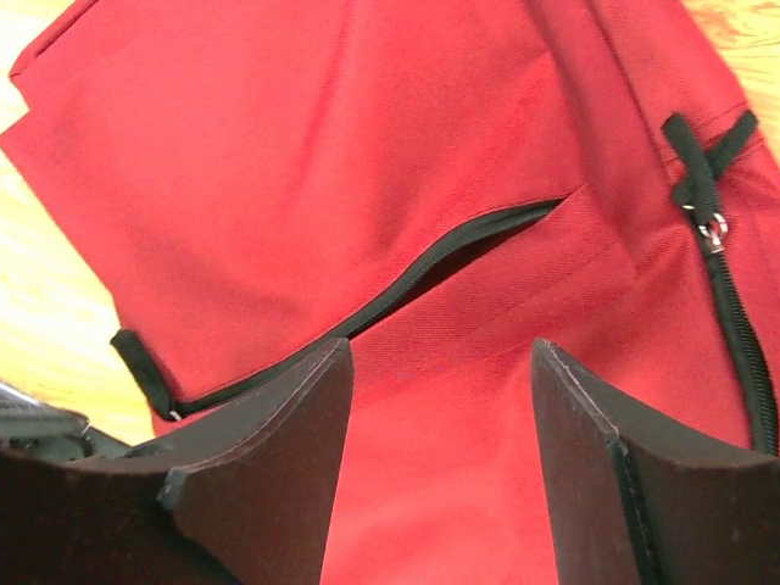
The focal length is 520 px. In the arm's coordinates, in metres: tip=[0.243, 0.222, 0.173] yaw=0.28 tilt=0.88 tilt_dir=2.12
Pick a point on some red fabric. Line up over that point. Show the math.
Red fabric: pixel (257, 143)
Where the gripper would land: (474, 328)
Offset right in the picture ≈ -0.085 m
Offset up in the picture ≈ 0.076 m
Picture right, in the arm's axes = (cos(yaw), sin(yaw)) = (cos(0.28), sin(0.28)) = (0.961, 0.276)
Picture up, in the arm's axes = (-sin(yaw), cos(yaw)) = (-0.276, 0.961)
Move = offset right · picture right + offset up · picture up = -0.085 · (0.961, 0.276) + 0.076 · (-0.276, 0.961) = (-0.103, 0.050) m
Goal = tip + move = (0.243, 0.222) + (-0.103, 0.050) = (0.140, 0.272) m
Distance to move = √((-0.103)² + 0.050²) = 0.114 m
Lined up before the move (within 0.02 m)? 0.114 ≥ 0.02, so no
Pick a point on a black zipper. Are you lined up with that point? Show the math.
Black zipper: pixel (512, 218)
Where the gripper would land: (474, 328)
Offset right in the picture ≈ 0.016 m
Offset up in the picture ≈ 0.042 m
Picture right, in the arm's axes = (cos(yaw), sin(yaw)) = (cos(0.28), sin(0.28)) = (0.961, 0.276)
Picture up, in the arm's axes = (-sin(yaw), cos(yaw)) = (-0.276, 0.961)
Move = offset right · picture right + offset up · picture up = 0.016 · (0.961, 0.276) + 0.042 · (-0.276, 0.961) = (0.004, 0.045) m
Goal = tip + move = (0.243, 0.222) + (0.004, 0.045) = (0.247, 0.267) m
Distance to move = √(0.004² + 0.045²) = 0.045 m
Lined up (within 0.02 m)? 0.045 ≥ 0.02, so no
